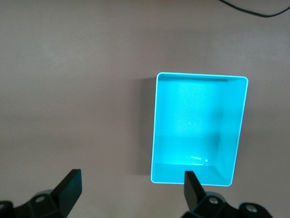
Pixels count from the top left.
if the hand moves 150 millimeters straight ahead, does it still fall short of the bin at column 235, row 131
Yes.
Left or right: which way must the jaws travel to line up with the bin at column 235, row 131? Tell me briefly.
Relative to my fingers, the bin at column 235, row 131 is on my right.
